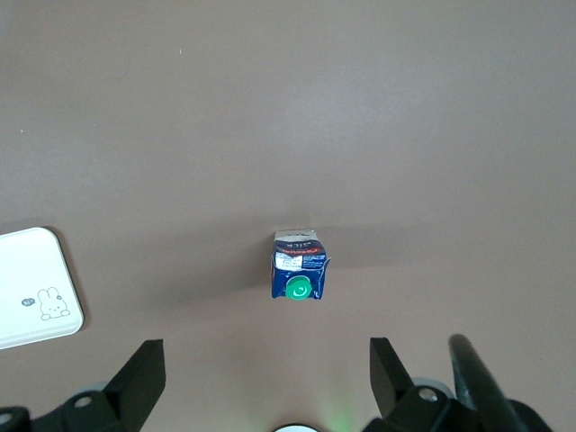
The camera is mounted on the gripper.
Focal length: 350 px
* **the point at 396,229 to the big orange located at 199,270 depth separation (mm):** no big orange in this image
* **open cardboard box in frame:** false
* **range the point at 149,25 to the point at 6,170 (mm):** 378
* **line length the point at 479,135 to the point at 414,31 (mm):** 212
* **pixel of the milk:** 299,271
